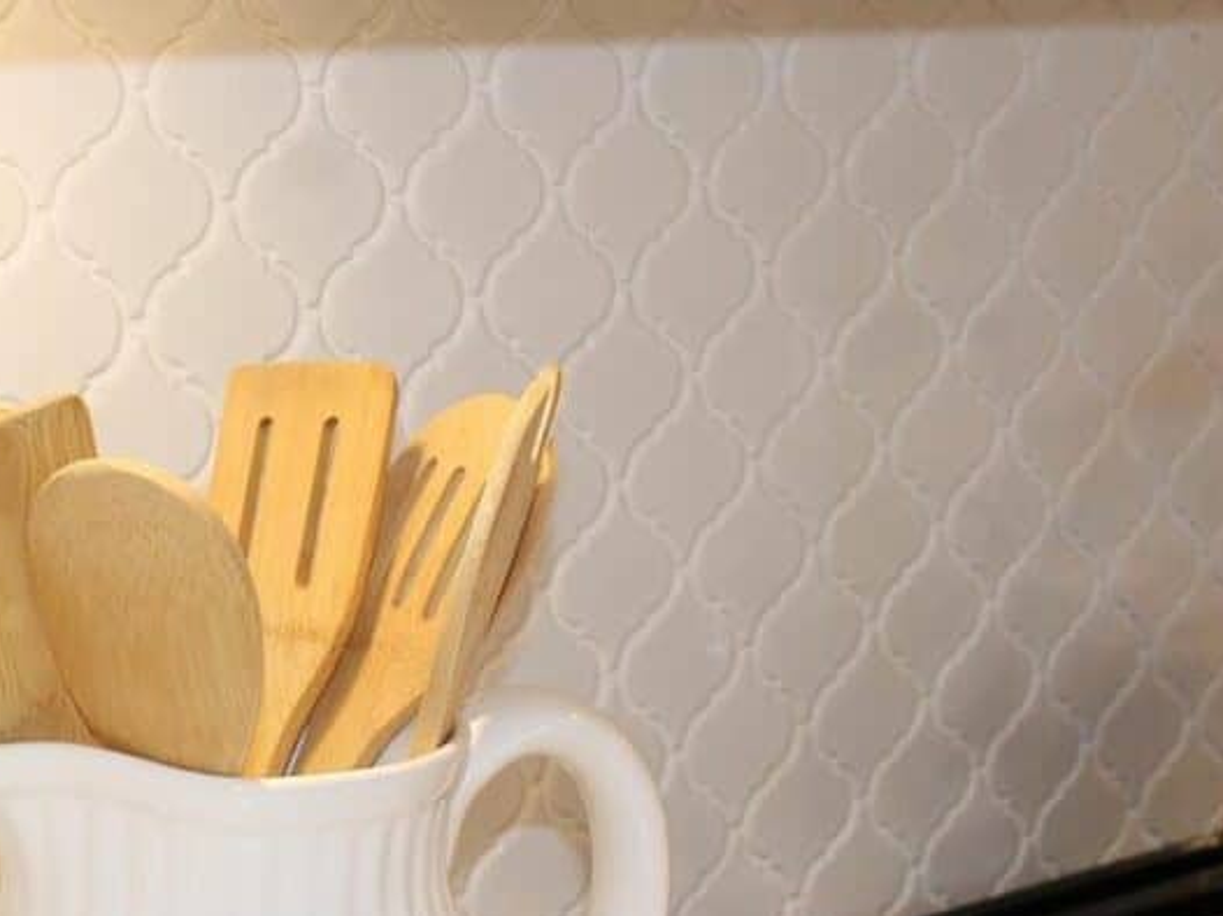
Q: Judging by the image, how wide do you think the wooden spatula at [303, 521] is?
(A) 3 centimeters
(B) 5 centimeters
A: B
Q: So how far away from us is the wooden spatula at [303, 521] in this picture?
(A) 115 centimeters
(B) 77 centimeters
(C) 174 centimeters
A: A
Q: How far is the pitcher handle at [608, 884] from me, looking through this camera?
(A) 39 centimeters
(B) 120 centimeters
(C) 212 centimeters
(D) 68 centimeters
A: B
